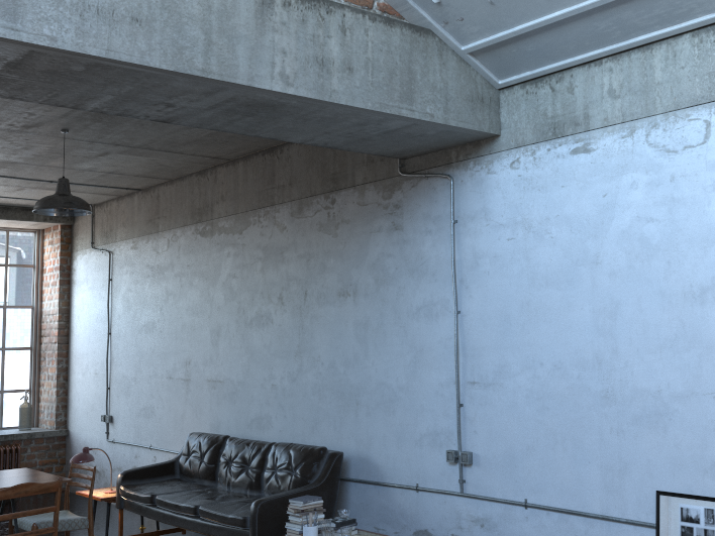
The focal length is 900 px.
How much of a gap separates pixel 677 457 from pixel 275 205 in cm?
485

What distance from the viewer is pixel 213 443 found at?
354 inches

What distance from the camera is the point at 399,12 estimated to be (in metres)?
6.13

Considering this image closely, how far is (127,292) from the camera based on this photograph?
11522mm

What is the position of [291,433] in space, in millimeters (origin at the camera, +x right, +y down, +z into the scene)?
(-615, 1550, 8542)

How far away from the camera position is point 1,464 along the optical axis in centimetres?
1211

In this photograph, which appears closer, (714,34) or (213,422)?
(714,34)

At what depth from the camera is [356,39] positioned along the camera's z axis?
576 cm

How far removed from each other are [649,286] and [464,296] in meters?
1.64

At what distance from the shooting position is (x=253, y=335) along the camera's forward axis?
9.14 meters

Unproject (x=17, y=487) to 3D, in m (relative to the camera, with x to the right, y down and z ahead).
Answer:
(-2.39, 1.54, 6.57)

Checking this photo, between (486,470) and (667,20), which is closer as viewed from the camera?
(667,20)

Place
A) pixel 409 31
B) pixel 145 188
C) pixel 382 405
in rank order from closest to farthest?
pixel 409 31 < pixel 382 405 < pixel 145 188

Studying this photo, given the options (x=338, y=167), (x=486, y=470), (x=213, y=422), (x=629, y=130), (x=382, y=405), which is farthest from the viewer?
(x=213, y=422)

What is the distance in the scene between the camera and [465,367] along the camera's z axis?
677 centimetres

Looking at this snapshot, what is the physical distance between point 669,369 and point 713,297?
21.2 inches

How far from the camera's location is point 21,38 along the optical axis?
175 inches

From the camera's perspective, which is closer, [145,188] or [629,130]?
[629,130]

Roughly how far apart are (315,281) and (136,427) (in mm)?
4036

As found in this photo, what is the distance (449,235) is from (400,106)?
137cm

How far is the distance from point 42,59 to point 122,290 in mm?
7192

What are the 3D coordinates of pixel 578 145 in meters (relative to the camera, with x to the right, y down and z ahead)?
(1.50, -0.83, 5.99)

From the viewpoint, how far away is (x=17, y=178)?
10.5 metres
